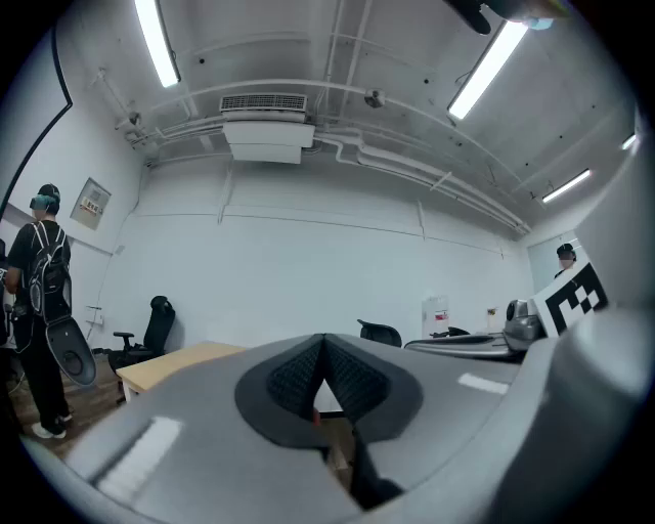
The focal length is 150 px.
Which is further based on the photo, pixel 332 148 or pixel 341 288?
pixel 332 148

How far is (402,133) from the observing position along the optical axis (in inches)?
65.68

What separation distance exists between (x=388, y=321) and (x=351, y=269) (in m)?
0.763

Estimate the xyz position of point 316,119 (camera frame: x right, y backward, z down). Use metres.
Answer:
(-0.117, -1.516, -1.745)

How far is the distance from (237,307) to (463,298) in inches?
124.03

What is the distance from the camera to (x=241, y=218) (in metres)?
1.702

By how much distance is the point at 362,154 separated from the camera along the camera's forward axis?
1.610 meters

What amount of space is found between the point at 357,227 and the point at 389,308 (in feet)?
3.512

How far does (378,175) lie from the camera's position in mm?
2246

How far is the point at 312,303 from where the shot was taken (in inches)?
62.89

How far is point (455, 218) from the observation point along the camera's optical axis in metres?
2.353

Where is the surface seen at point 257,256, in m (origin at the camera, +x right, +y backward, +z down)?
(-0.762, -1.625, -0.040)

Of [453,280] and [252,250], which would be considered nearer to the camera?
[252,250]

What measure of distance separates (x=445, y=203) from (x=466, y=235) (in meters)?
0.731

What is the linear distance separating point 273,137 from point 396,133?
156.1 cm

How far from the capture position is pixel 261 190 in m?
1.845

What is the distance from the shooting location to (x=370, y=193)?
2.107 meters

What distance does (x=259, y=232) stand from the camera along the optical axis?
1695 millimetres

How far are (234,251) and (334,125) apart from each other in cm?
193.1

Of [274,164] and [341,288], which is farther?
[274,164]

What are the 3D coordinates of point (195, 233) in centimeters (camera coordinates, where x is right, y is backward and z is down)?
(-160.2, -155.8, -32.2)
